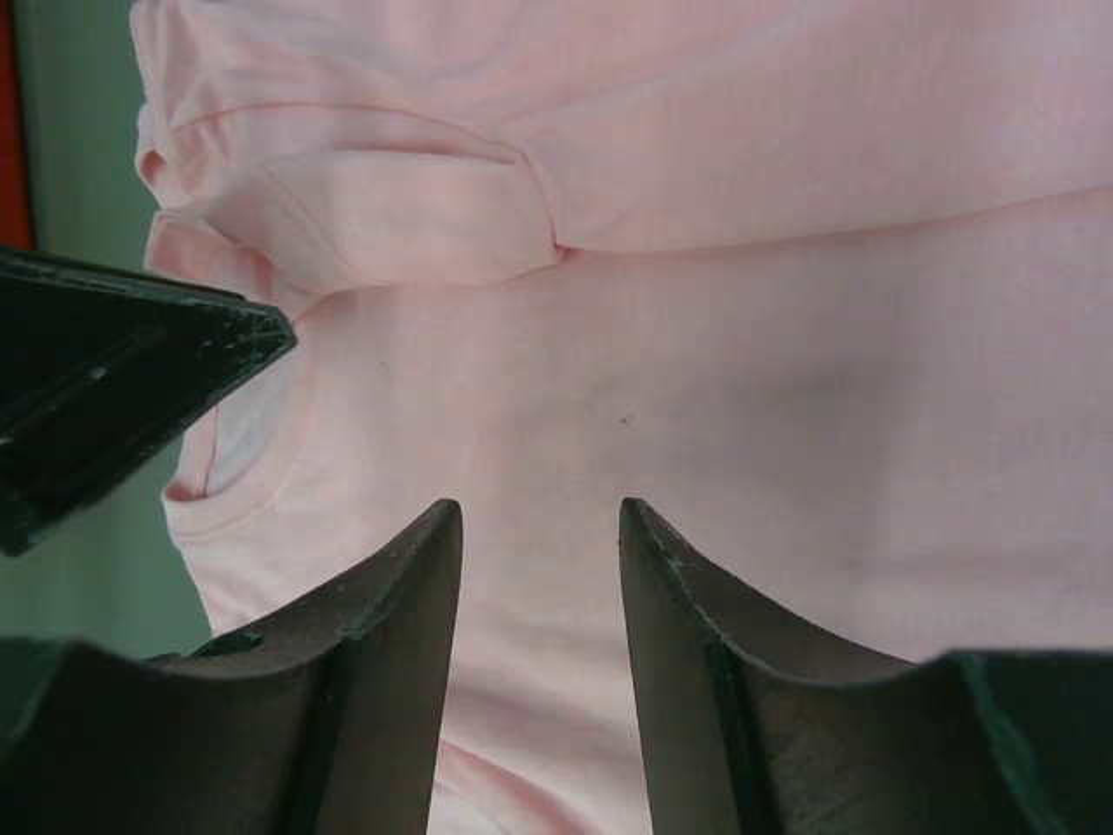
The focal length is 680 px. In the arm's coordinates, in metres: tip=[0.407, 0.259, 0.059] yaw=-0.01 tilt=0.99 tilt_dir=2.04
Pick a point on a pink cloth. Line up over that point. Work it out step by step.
Pink cloth: at (802, 235)
Where the gripper would land: (625, 496)
Gap right in the picture ≈ 0.046 m
Gap up in the picture ≈ 0.061 m
Picture right, in the arm's axes = (cos(yaw), sin(yaw)) = (cos(-0.01), sin(-0.01)) = (1.000, -0.010)
Picture up, in the arm's axes = (-sin(yaw), cos(yaw)) = (0.010, 1.000)
Move = gap right * picture right + gap up * picture up = 0.046 * (1.000, -0.010) + 0.061 * (0.010, 1.000) = (0.047, 0.061) m
New position = tip + move = (0.407, 0.259) + (0.047, 0.061) = (0.454, 0.320) m
Distance to move = sqrt(0.047^2 + 0.061^2) = 0.077 m
Lined up to begin with (within 0.02 m)? 0.077 >= 0.02, so no
